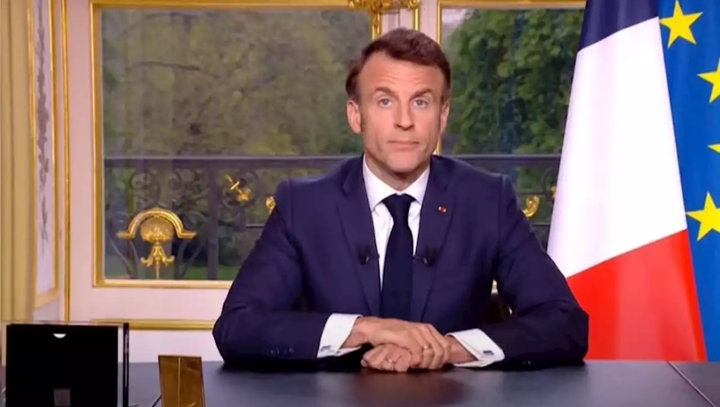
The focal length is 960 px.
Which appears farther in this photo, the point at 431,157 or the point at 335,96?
the point at 335,96

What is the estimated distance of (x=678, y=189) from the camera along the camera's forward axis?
2848 mm

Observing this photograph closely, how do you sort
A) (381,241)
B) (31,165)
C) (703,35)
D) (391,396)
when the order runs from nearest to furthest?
(391,396)
(381,241)
(703,35)
(31,165)

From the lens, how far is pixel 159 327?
12.9 ft

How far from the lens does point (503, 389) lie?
1589 mm

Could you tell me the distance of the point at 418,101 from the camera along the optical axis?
216 centimetres

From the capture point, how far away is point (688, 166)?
2865 millimetres

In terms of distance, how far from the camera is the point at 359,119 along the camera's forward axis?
2.22 m

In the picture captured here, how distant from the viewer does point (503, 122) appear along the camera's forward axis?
12.8ft

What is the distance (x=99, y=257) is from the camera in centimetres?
398

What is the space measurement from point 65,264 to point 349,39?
1.48 meters

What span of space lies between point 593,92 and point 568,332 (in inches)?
47.2

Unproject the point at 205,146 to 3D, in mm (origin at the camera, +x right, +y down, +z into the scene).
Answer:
(-637, -236, 3943)

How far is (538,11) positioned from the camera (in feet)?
12.5

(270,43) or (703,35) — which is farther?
(270,43)

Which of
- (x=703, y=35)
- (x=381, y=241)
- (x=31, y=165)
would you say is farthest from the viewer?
(x=31, y=165)

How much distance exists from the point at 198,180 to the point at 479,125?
1.17m

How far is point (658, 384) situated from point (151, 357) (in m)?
2.69

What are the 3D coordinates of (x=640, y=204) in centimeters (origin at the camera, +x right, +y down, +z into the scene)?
(84, 0, 288)

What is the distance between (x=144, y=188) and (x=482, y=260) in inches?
82.8

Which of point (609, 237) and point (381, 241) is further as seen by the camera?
point (609, 237)

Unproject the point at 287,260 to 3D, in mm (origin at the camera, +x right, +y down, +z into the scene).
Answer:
(-167, 132, 2223)

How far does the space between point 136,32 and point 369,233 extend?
6.78 ft
